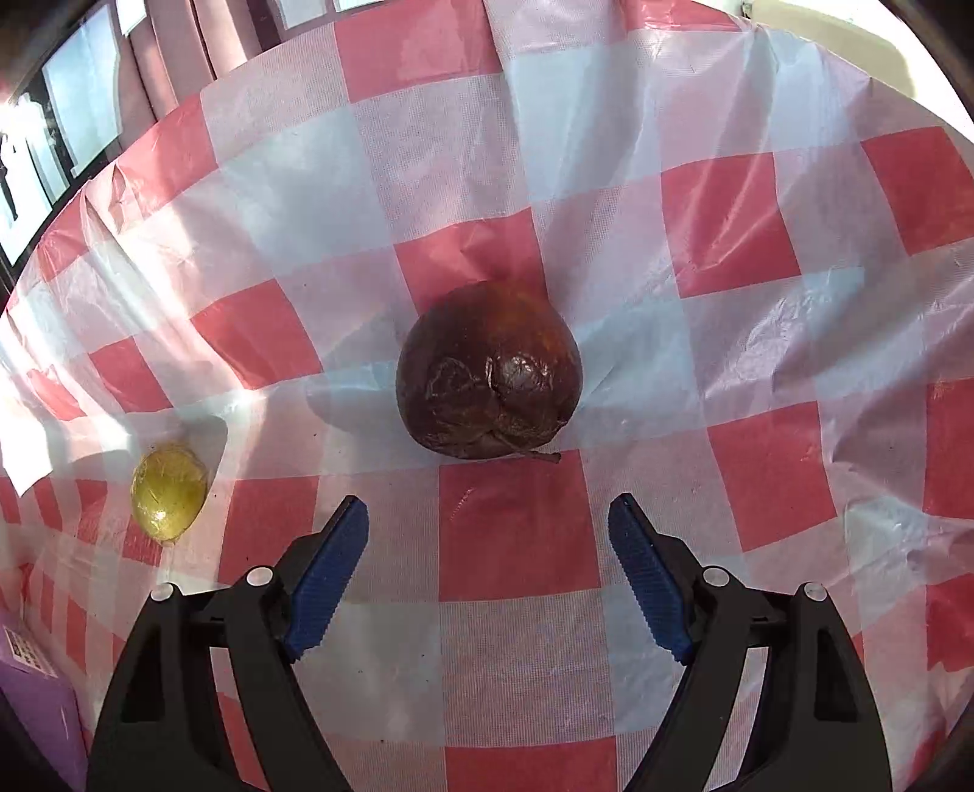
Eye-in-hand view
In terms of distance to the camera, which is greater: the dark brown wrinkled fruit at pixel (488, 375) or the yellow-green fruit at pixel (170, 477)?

The yellow-green fruit

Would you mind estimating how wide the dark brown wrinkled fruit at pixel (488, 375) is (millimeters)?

60 mm

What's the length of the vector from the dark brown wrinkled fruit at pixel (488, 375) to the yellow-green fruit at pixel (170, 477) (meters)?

0.180 m

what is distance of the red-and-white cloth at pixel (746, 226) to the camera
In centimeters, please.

11.0 cm

